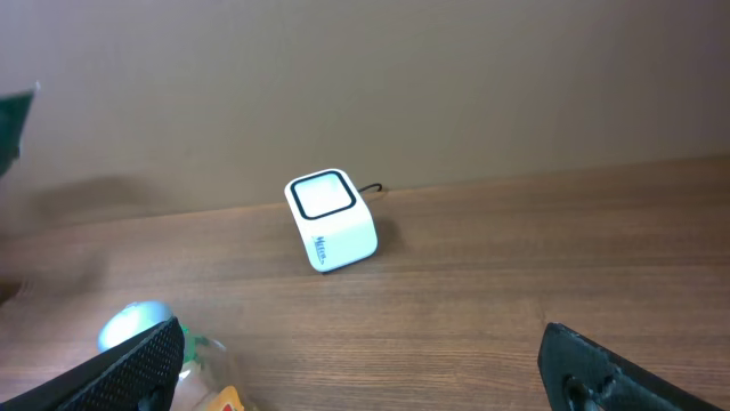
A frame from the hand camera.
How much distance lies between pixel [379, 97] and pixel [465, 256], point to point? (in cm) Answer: Roughly 28.0 cm in a straight line.
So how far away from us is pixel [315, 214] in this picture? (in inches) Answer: Approximately 18.0 in.
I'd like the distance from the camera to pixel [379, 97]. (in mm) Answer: About 569 mm.
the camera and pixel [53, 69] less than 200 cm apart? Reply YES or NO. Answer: YES
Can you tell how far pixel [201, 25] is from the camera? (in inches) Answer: Approximately 22.1 in.
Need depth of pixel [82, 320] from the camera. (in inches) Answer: About 18.3 in from the camera.
